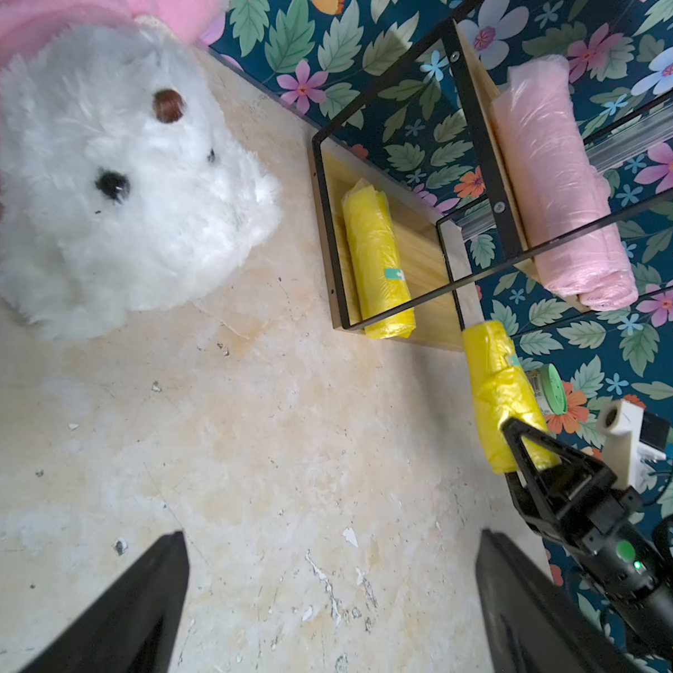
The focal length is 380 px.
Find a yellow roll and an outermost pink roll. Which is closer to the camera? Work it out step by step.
Yellow roll: pixel (501, 388), depth ≈ 34.3 cm
Outermost pink roll: pixel (561, 190), depth ≈ 26.3 cm
Compare the depths: 26.3 < 34.3
Answer: outermost pink roll
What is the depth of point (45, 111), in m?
0.145
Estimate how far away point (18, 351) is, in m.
0.184
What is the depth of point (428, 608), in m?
0.359
